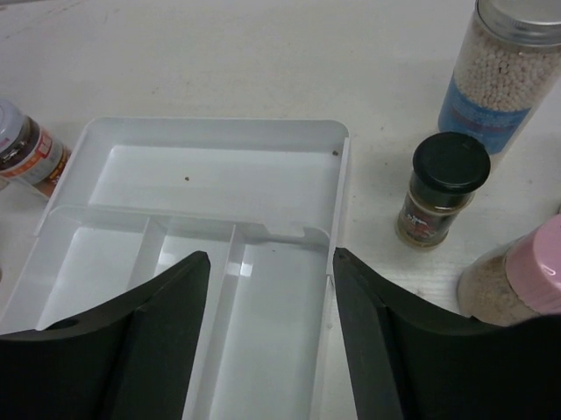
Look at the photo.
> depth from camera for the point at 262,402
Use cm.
25.0
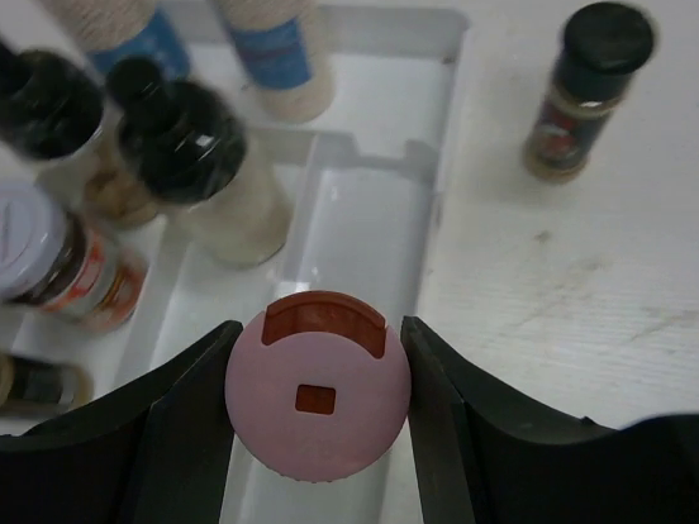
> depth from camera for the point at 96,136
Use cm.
26.6
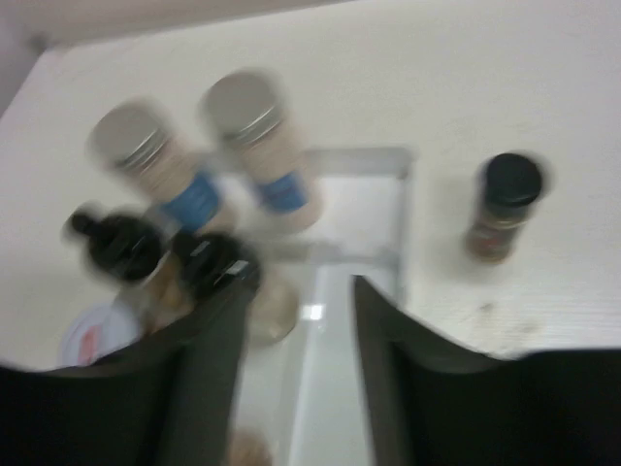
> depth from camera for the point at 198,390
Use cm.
8.6
